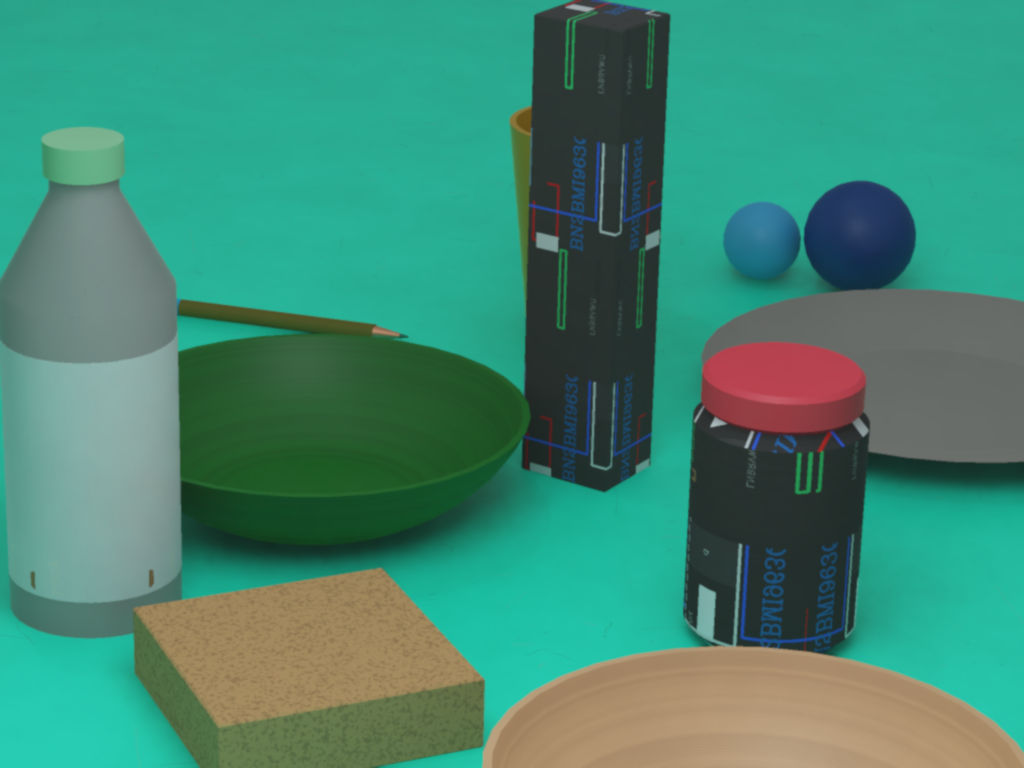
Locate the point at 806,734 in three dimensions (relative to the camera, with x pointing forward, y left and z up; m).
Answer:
(1.018, -0.101, -0.121)

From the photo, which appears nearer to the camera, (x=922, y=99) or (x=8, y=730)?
(x=8, y=730)

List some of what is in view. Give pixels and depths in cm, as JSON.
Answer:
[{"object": "box", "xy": [594, 239], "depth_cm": 122.7}]

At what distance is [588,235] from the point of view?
4.028ft

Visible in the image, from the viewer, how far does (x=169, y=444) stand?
1.116 m

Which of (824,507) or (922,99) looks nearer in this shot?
(824,507)

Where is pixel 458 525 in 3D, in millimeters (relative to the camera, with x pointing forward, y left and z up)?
(1228, 22, -59)

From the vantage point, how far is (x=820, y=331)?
142.3 centimetres

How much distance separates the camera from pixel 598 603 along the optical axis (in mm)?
1162

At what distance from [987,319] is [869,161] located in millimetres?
301

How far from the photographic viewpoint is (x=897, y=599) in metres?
1.172

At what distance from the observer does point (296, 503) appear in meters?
1.148

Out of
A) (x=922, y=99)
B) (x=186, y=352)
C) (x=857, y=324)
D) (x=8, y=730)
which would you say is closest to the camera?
(x=8, y=730)

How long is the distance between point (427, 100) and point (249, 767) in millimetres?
863

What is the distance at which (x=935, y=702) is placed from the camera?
100.0 centimetres

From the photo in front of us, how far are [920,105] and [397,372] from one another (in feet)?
2.085

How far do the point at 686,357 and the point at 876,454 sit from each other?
0.139m

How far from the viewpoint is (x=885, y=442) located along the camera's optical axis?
4.293 ft
